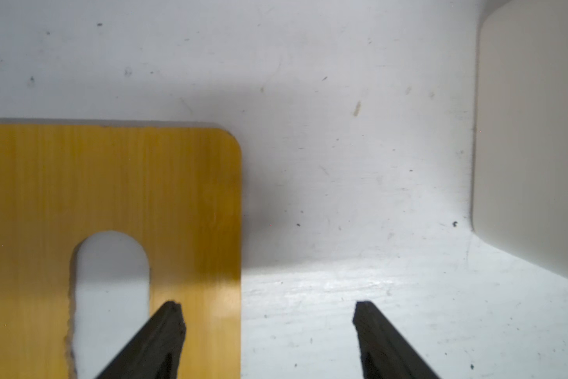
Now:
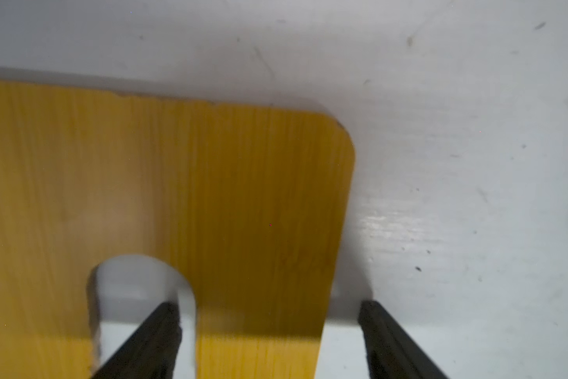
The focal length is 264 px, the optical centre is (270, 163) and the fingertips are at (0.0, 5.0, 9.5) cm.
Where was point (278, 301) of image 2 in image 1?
[206, 256]
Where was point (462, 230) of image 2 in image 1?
[318, 195]
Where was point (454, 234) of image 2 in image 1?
[314, 197]
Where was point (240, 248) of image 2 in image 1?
[177, 218]
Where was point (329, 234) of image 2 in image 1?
[234, 203]
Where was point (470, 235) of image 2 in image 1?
[324, 197]
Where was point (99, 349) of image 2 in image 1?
[74, 304]
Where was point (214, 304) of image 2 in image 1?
[161, 261]
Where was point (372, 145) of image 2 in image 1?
[252, 145]
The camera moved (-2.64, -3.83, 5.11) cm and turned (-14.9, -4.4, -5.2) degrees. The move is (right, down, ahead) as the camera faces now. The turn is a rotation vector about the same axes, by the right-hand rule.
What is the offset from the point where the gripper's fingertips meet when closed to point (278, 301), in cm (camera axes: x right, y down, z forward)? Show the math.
Match in image 1: (206, 256)
Lens distortion: small
Without the rotation = (206, 256) rotated by (14.9, 4.4, 5.2) degrees = (225, 178)
Disparity in y = 178 - 301 = -123 px
Pixels from centre = 178 - 163 = 15 px
Depth = (focal length * move down - pixels from centre * move ahead) / disparity = (264 * (-3.83) - 15 * 5.11) / (-123) = (-1011.12 - 76.65) / (-123) = -1087.77 / (-123) = 8.8 cm
Right of the camera ~ 0.3 cm
Down from the camera ~ 4.4 cm
Offset = (right, down, depth) - fingertips = (0.3, 4.4, 8.8) - (0.0, 5.0, 9.5) = (0.3, -0.6, -0.7) cm
If I closed now, would that point be between the fingertips? yes
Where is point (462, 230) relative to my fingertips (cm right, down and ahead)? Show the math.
Match in image 1: (318, 195)
Lens distortion: small
Without the rotation = (318, 195) rotated by (14.9, 4.4, 5.2) degrees = (339, 131)
Disparity in x = 339 - 462 = -123 px
Pixels from centre = 339 - 270 = 69 px
Depth = (focal length * move right - pixels from centre * move ahead) / disparity = (264 * (-2.64) - 69 * 5.11) / (-123) = (-696.96 - 352.59) / (-123) = -1049.55 / (-123) = 8.5 cm
Right of the camera = (x - centre x) * depth / focal length = (462 - 270) * 8.5 / 264 = 6.2 cm
Down from the camera = (y - centre y) * depth / focal length = (230 - 163) * 8.5 / 264 = 2.2 cm
Offset = (right, down, depth) - fingertips = (6.2, 2.2, 8.5) - (0.0, 5.0, 9.5) = (6.2, -2.8, -1.0) cm
If I closed now, would that point be between the fingertips? no
